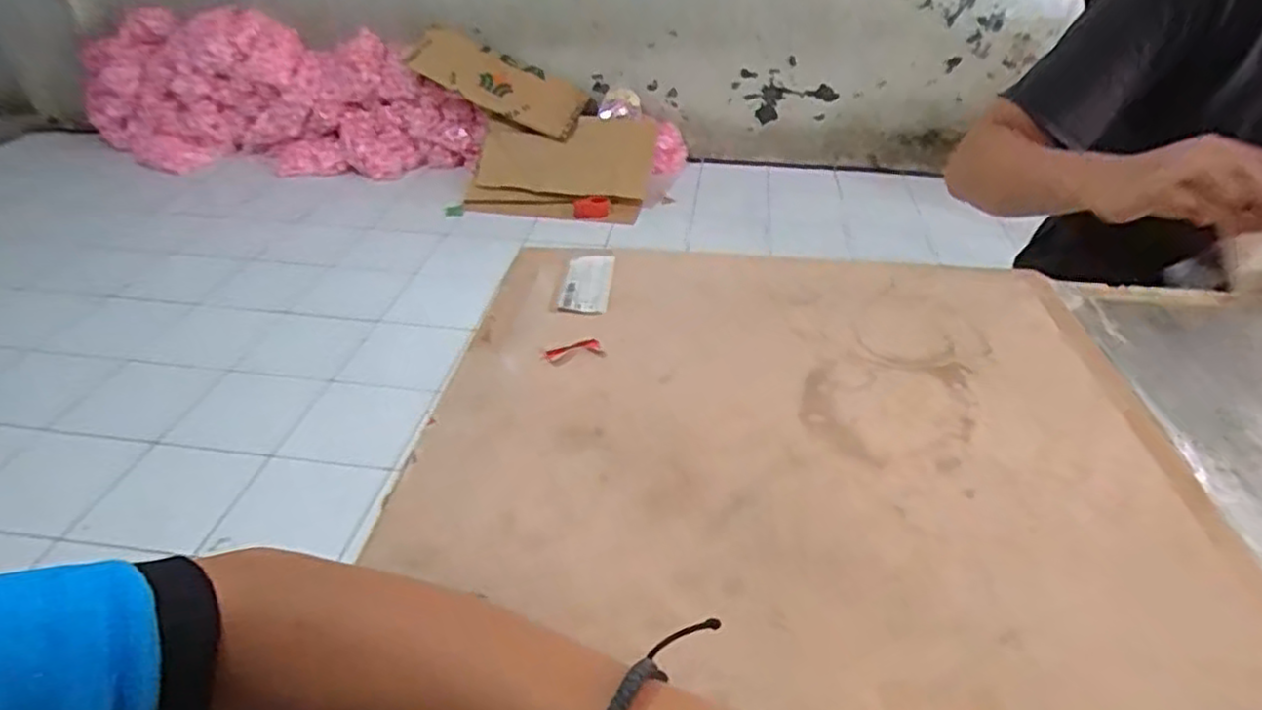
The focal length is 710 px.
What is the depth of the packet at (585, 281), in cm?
60.7
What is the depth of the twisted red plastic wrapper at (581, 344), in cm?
52.2
